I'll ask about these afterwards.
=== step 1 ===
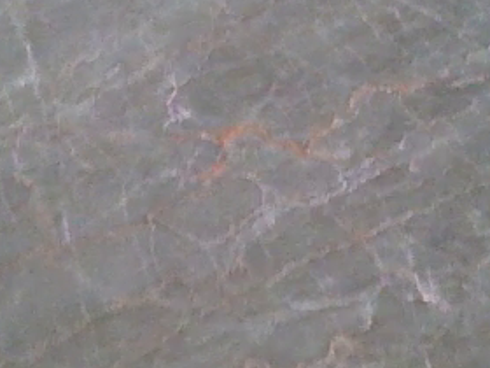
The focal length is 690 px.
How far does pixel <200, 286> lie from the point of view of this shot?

It's about 191 millimeters away.

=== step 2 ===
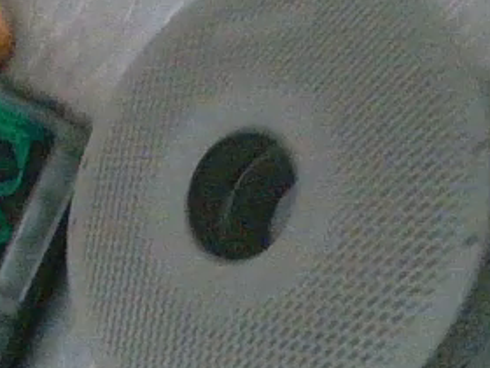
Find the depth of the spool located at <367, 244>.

233 millimeters, roughly.

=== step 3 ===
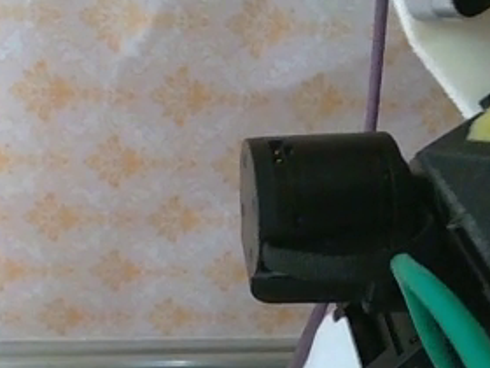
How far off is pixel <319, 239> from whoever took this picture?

It's 250 millimeters away.

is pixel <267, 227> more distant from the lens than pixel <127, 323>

Nope

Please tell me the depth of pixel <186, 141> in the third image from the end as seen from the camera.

The camera is 228 millimeters from pixel <186, 141> in the third image from the end.

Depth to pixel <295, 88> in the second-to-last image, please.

269 millimeters, roughly.

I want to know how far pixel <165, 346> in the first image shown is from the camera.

Close to 180 millimeters.

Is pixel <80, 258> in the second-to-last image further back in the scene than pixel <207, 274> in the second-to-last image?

Yep

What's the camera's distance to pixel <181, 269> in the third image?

Pixel <181, 269> in the third image sits about 741 millimeters away.

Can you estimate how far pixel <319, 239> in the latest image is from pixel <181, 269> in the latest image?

About 506 millimeters.

